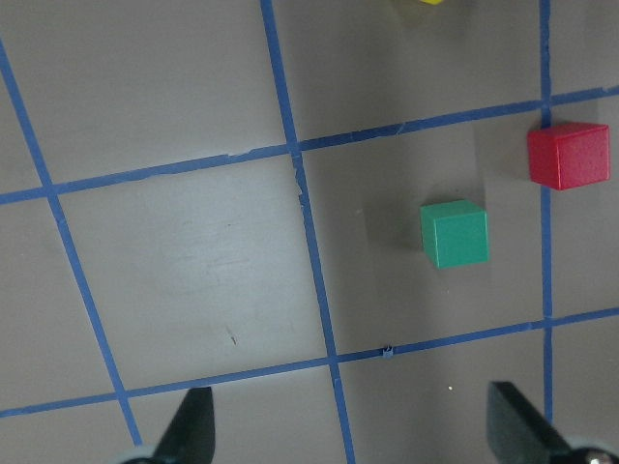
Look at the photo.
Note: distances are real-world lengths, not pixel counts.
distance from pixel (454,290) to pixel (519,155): 15.3cm
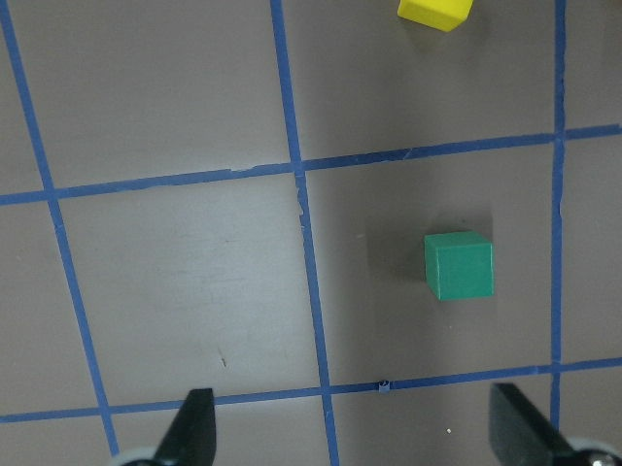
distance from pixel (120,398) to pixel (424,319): 33.4cm
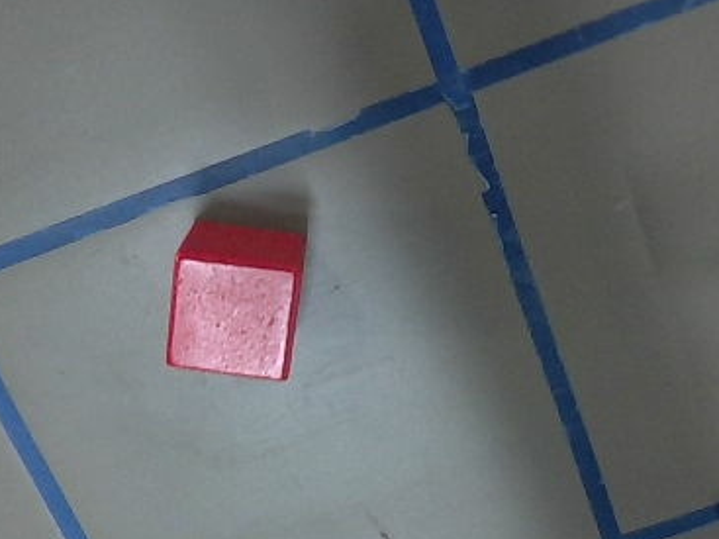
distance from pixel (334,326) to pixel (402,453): 7.2cm
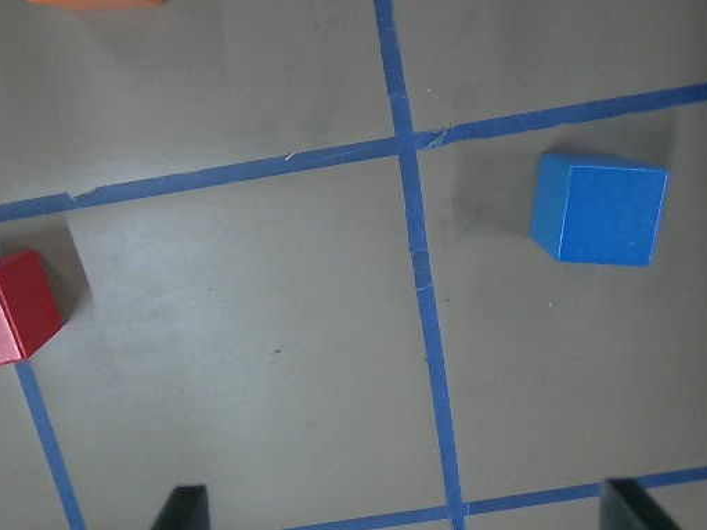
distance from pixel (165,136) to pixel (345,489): 24.4cm
